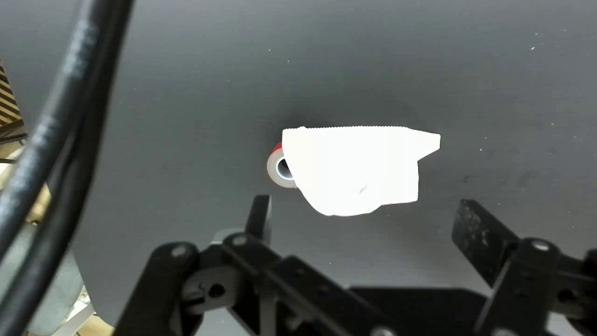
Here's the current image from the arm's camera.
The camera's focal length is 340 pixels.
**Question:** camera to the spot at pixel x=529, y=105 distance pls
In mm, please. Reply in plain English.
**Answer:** In camera coordinates, the spot at pixel x=529, y=105 has a depth of 355 millimetres.

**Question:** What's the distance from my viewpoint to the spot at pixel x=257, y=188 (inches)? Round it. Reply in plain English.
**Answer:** The estimated depth of the spot at pixel x=257, y=188 from the camera is 17 inches.

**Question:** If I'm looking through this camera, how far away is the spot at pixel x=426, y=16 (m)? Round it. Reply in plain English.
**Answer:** In this image, the depth of the spot at pixel x=426, y=16 is roughly 0.33 metres.

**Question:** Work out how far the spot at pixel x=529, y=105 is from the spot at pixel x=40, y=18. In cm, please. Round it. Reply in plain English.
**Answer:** The distance of the spot at pixel x=529, y=105 from the spot at pixel x=40, y=18 is about 53 centimetres.

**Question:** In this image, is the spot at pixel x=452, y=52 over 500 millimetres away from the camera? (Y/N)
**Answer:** N.

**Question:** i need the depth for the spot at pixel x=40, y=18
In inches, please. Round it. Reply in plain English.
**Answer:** Looking through the camera, the spot at pixel x=40, y=18 is about 15 inches away.

